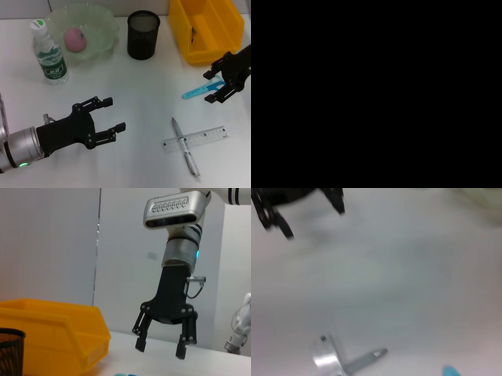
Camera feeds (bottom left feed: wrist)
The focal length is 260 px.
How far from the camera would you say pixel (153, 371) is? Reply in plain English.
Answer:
Approximately 54.7 cm.
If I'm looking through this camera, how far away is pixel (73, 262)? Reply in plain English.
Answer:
It's roughly 78.7 cm from the lens.
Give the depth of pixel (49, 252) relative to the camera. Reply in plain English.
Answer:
The depth is 68.3 cm.
